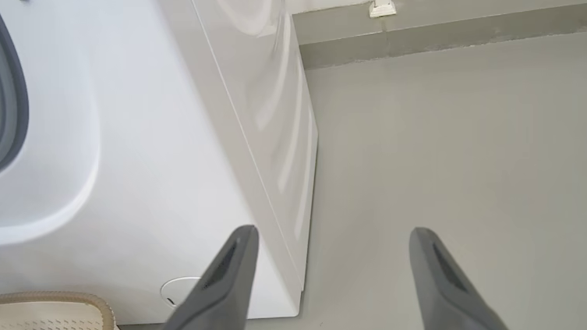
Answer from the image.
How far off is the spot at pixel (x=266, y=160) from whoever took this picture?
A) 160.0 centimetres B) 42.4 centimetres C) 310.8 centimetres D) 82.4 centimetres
B)
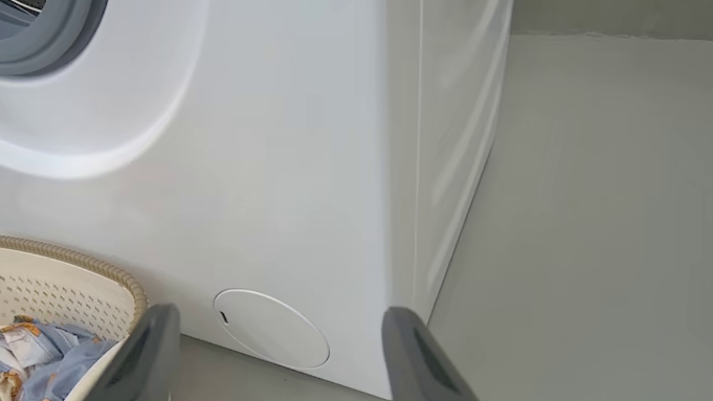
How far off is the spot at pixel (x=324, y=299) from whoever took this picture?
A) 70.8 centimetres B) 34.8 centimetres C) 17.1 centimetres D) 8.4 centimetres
B)
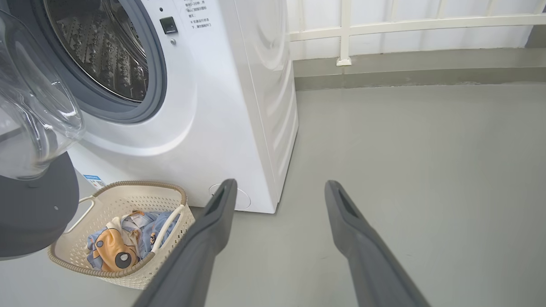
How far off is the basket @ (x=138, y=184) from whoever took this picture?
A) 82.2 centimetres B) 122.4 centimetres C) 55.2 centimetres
C)
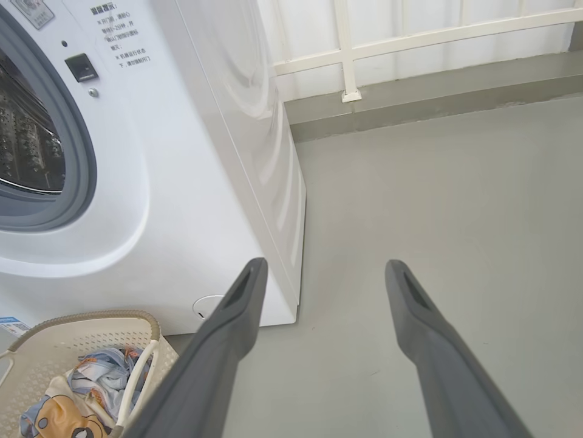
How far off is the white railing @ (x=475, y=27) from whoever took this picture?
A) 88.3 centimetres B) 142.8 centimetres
A)
